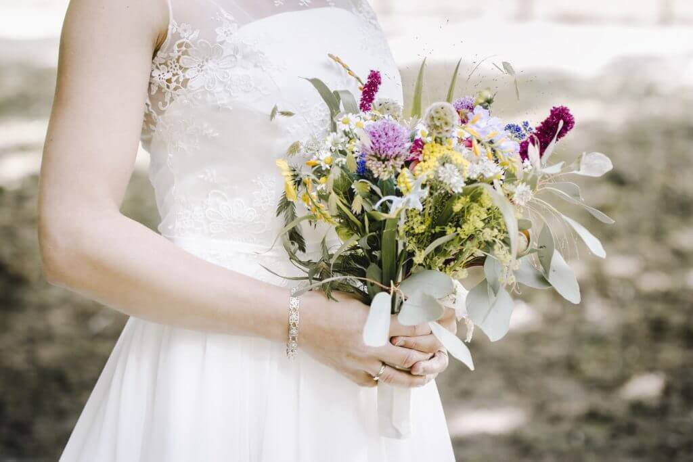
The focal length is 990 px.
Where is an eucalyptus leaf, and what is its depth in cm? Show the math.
Pixel: (506, 214)
Edge pixels: (489, 184), (516, 254)
Span in pixels = √((516 − 489)² + (254 − 184)²) = 75 px
Physical span ≈ 5.8 cm
Distance from the camera = focal length × physical span / span in pixels = 990 × 5.8 / 75 = 76.6 cm
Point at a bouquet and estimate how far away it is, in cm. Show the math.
Pixel: (432, 213)
Edge pixels: (280, 199), (612, 222)
Span in pixels = √((612 − 280)² + (222 − 199)²) = 333 px
Physical span ≈ 28.0 cm
Distance from the camera = focal length × physical span / span in pixels = 990 × 28.0 / 333 = 83.2 cm
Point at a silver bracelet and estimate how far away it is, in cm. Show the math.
Pixel: (293, 326)
Edge pixels: (292, 358), (294, 287)
Span in pixels = √((294 − 292)² + (358 − 287)²) = 71 px
Physical span ≈ 6.3 cm
Distance from the camera = focal length × physical span / span in pixels = 990 × 6.3 / 71 = 87.8 cm
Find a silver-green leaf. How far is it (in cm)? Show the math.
Pixel: (490, 310)
Edge pixels: (478, 284), (502, 337)
Span in pixels = √((502 − 478)² + (337 − 284)²) = 58 px
Physical span ≈ 4.9 cm
Distance from the camera = focal length × physical span / span in pixels = 990 × 4.9 / 58 = 83.6 cm
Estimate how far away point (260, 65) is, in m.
0.924
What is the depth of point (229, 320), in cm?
86.5
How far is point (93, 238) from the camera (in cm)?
82.8
